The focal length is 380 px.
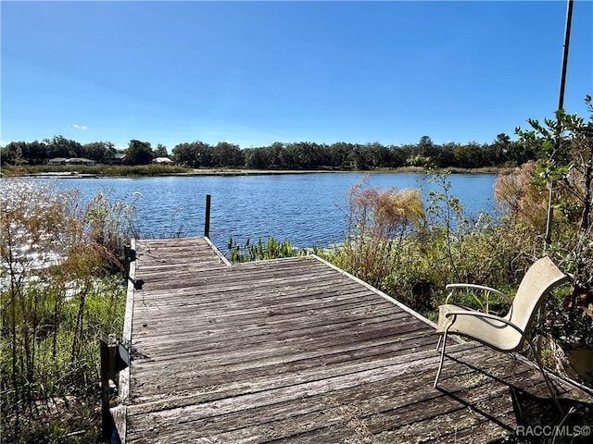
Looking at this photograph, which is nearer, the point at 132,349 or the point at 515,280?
the point at 132,349

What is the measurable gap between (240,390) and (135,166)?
4125 cm

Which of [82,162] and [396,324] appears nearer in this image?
[396,324]

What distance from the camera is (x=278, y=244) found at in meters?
7.57

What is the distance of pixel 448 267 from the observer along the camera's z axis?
16.6ft

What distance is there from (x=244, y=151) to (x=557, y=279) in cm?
5829

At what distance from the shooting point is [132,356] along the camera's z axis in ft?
8.56

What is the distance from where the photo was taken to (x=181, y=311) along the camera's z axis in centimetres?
350

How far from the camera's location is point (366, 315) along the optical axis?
3439 mm

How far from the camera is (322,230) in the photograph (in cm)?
1087

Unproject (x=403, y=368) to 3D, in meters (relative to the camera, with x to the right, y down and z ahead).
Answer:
(0.67, 0.92, 2.39)

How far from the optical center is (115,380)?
3.04 m

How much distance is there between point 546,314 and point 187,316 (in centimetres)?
276

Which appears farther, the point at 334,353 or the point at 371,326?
the point at 371,326

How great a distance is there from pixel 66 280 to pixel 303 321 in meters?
1.89

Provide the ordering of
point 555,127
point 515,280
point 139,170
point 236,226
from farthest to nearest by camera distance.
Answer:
1. point 139,170
2. point 236,226
3. point 515,280
4. point 555,127

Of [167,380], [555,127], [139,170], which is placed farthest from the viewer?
[139,170]

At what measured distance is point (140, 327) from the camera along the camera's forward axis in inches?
122

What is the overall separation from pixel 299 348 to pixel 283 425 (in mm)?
962

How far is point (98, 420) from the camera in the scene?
2543 millimetres

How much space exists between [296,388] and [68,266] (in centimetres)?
185

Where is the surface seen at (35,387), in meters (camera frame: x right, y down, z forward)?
(-1.84, 1.17, 2.71)

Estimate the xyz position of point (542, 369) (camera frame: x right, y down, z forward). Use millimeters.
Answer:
(1361, 818, 2119)
